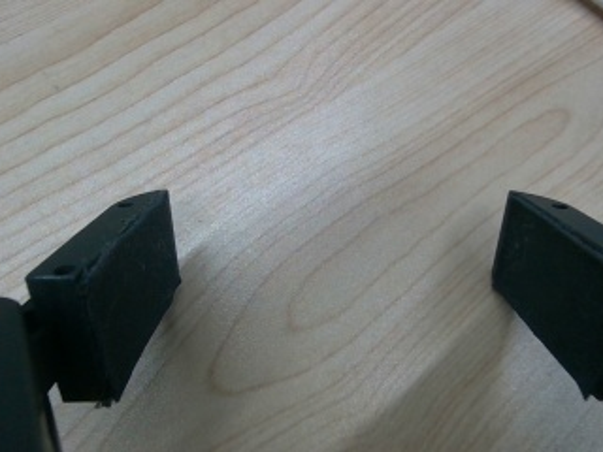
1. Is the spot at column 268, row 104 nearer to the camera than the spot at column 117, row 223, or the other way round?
spot at column 117, row 223
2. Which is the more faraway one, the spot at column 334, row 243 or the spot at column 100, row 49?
spot at column 100, row 49
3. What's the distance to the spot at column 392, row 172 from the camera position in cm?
11.4
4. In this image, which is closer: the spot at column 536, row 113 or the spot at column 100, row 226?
spot at column 100, row 226
